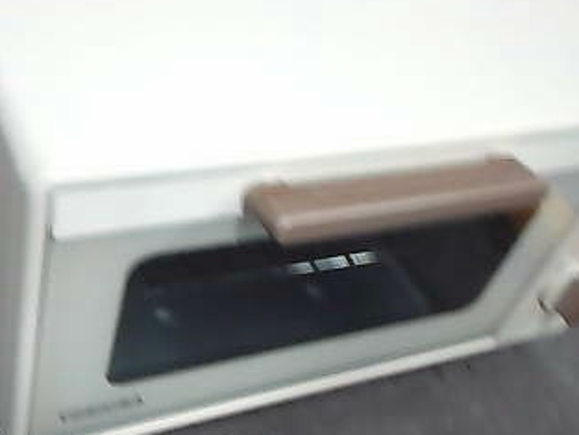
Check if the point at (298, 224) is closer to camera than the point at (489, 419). Yes.
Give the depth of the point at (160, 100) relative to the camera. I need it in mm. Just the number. 318
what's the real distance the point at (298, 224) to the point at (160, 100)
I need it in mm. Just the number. 71
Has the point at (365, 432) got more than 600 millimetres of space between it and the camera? No.
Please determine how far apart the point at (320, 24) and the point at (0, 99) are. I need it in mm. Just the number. 156
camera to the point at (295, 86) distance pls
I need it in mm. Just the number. 350
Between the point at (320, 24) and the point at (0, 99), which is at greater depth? point at (320, 24)
